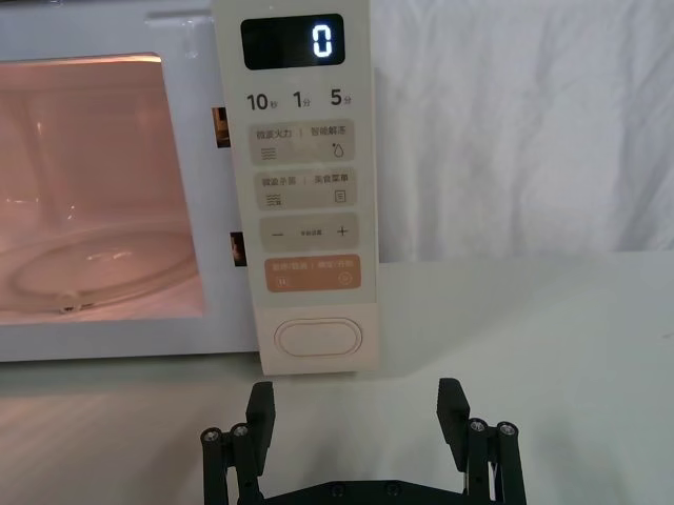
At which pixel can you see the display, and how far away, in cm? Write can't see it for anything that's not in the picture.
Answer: 292,42, 21 cm
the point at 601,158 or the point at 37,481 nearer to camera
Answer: The point at 37,481, I think.
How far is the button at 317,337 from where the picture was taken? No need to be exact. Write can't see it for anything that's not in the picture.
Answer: The depth is 27 cm.
